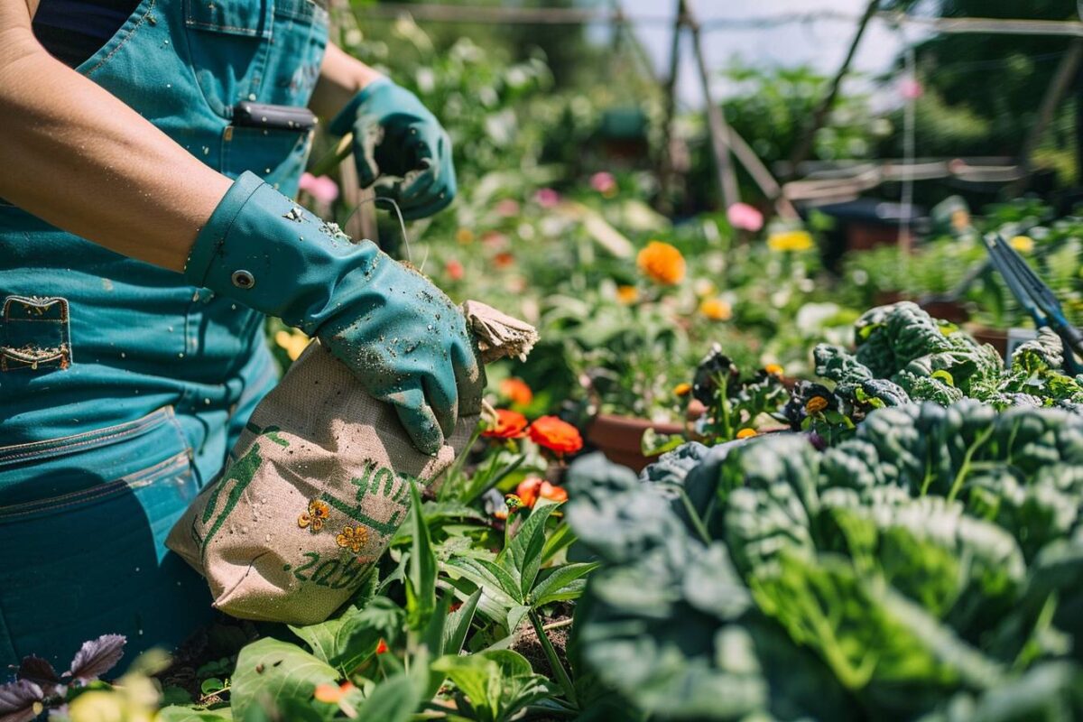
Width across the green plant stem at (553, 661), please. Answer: 9 mm
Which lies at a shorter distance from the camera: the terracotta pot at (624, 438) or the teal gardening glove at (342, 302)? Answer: the teal gardening glove
